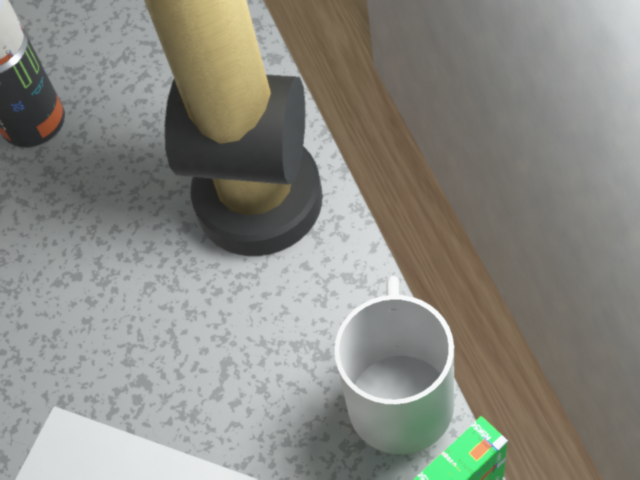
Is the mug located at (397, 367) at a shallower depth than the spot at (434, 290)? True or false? True
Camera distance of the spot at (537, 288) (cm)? 161.3
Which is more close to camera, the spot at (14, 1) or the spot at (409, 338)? spot at (409, 338)
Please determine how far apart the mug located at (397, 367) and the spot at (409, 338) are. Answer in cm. 4.0
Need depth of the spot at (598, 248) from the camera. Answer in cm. 129.8
